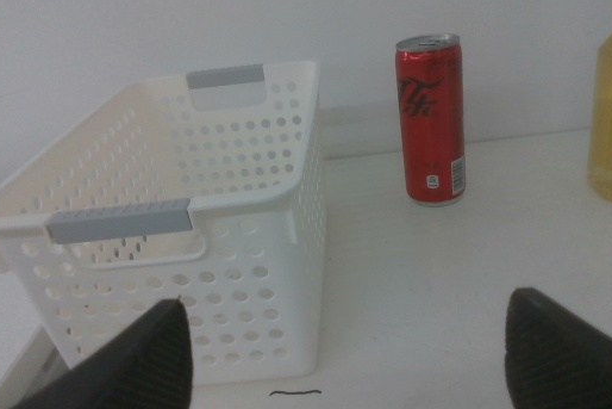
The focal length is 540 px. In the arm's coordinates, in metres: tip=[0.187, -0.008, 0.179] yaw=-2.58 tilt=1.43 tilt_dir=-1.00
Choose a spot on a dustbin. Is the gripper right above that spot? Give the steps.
Dustbin: pixel (157, 260)
Going straight down, the gripper lands: below the image
Gap right in the image ≈ -0.097 m
Gap up in the image ≈ 0.132 m
Image right, in the arm's axes = (cos(yaw), sin(yaw)) = (cos(-2.58), sin(-2.58)) = (-0.846, -0.533)
Image up, in the arm's axes = (-sin(yaw), cos(yaw)) = (0.533, -0.846)
Move = gap right × image right + gap up × image up = -0.097 × (-0.846, -0.533) + 0.132 × (0.533, -0.846) = (0.152, -0.060) m
Target = tip + move = (0.187, -0.008) + (0.152, -0.060) = (0.339, -0.068) m
Length of the move = √(0.152² + (-0.060)²) = 0.163 m
Lined up (within 0.02 m)? 0.163 ≥ 0.02, so no
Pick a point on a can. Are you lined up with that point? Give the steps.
Can: pixel (430, 119)
Going straight down, the gripper lands: below the image
Gap right in the image ≈ 0.075 m
Gap up in the image ≈ 0.338 m
Image right, in the arm's axes = (cos(yaw), sin(yaw)) = (cos(-2.58), sin(-2.58)) = (-0.846, -0.533)
Image up, in the arm's axes = (-sin(yaw), cos(yaw)) = (0.533, -0.846)
Move = gap right × image right + gap up × image up = 0.075 × (-0.846, -0.533) + 0.338 × (0.533, -0.846) = (0.117, -0.326) m
Target = tip + move = (0.187, -0.008) + (0.117, -0.326) = (0.304, -0.334) m
Length of the move = √(0.117² + (-0.326)²) = 0.346 m
Lined up (within 0.02 m)? 0.346 ≥ 0.02, so no
